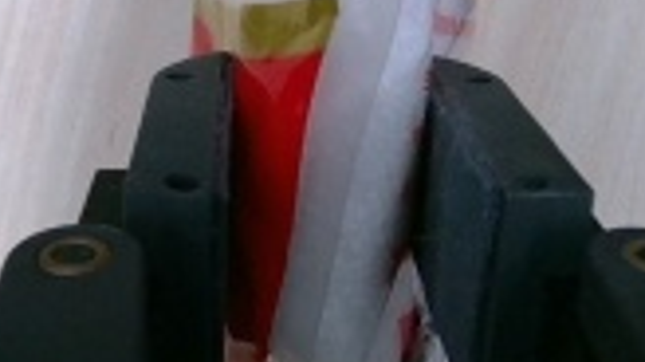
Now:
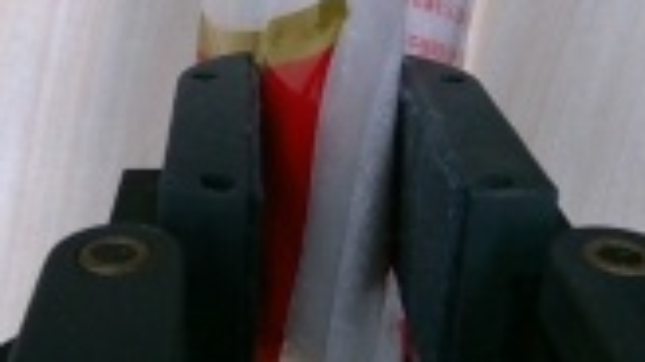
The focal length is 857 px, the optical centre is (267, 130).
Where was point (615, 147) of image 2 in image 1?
[621, 139]
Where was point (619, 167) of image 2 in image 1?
[625, 161]
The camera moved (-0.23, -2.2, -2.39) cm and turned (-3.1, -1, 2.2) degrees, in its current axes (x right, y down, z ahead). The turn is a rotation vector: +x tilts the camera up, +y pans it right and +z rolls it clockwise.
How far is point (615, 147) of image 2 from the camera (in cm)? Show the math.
Same point in image 1: (621, 139)
Lens distortion: small
Without the rotation = (621, 139) rotated by (3.1, 1, -2.2) degrees = (638, 78)
Disparity in y = 78 - 147 = -69 px
Pixels from centre = 78 - 130 = -52 px
Depth = (focal length × move down - pixels from centre × move ahead) / disparity = (857 × (-2.2) - (-52) × (-2.39)) / (-69) = (-1885.4 - 124.28) / (-69) = -2009.68 / (-69) = 29.1 cm
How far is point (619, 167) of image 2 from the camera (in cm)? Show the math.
Same point in image 1: (625, 161)
Lens distortion: small
Without the rotation = (625, 161) rotated by (3.1, 1, -2.2) degrees = (643, 101)
Disparity in y = 101 - 167 = -66 px
Pixels from centre = 101 - 130 = -29 px
Depth = (focal length × move down - pixels from centre × move ahead) / disparity = (857 × (-2.2) - (-29) × (-2.39)) / (-66) = (-1885.4 - 69.31) / (-66) = -1954.71 / (-66) = 29.6 cm
